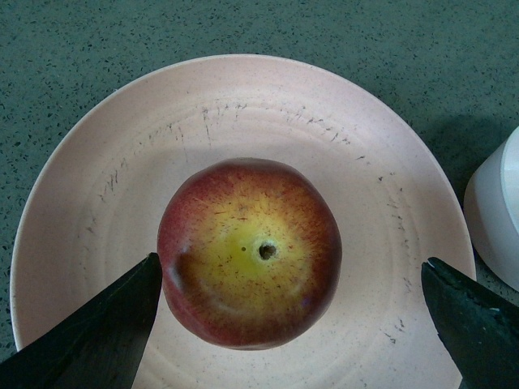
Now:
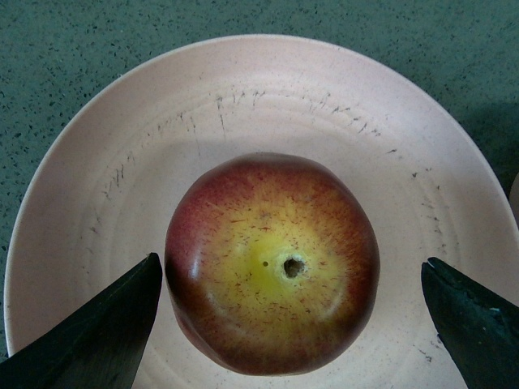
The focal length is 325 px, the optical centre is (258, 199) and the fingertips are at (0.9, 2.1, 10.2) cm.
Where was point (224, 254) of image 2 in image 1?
[208, 240]
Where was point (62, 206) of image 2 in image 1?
[61, 208]
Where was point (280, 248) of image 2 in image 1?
[256, 236]
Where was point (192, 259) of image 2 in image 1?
[182, 245]
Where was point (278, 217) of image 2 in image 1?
[254, 209]
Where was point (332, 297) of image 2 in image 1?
[298, 274]
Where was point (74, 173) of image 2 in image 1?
[72, 179]
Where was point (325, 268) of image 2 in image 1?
[293, 251]
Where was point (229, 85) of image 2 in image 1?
[213, 99]
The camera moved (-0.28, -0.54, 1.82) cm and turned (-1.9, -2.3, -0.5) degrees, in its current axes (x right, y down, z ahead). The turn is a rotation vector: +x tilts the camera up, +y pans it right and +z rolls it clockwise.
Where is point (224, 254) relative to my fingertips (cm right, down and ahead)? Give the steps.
Same point in image 1: (208, 240)
Lens distortion: small
Corrected for the turn = (208, 240) rotated by (1.9, 2.3, 0.5) degrees = (221, 229)
Disparity in y = 229 − 254 = -25 px
Pixels from centre = 229 − 199 = 30 px
Depth = (focal length × move down − pixels from centre × move ahead) / disparity = (325 × (-0.54) − 30 × 1.82) / (-25) = (-175.5 − 54.6) / (-25) = -230.1 / (-25) = 9.2 cm
Right of the camera = (x − centre x) × depth / focal length = (224 − 258) × 9.2 / 325 = -1.0 cm
Down from the camera = (y − centre y) × depth / focal length = (254 − 199) × 9.2 / 325 = 1.6 cm
From the fingertips = (right, down, depth) − fingertips = (-1.0, 1.6, 9.2) − (0.9, 2.1, 10.2) = (-1.9, -0.5, -1.0) cm
Would the fingertips close on that exact spot? yes
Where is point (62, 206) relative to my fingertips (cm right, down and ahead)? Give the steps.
Same point in image 1: (61, 208)
Lens distortion: small
Corrected for the turn = (61, 208) rotated by (1.9, 2.3, 0.5) degrees = (78, 196)
Disparity in x = 78 − 62 = 16 px
Pixels from centre = 78 − 258 = -180 px
Depth = (focal length × move right − pixels from centre × move ahead) / disparity = (325 × (-0.28) − (-180) × 1.82) / 16 = (-91 − (-327.6)) / 16 = 236.6 / 16 = 14.8 cm
Right of the camera = (x − centre x) × depth / focal length = (62 − 258) × 14.8 / 325 = -8.9 cm
Down from the camera = (y − centre y) × depth / focal length = (206 − 199) × 14.8 / 325 = 0.3 cm
From the fingertips = (right, down, depth) − fingertips = (-8.9, 0.3, 14.8) − (0.9, 2.1, 10.2) = (-9.8, -1.8, 4.6) cm
Would the fingertips close on that exact spot? no
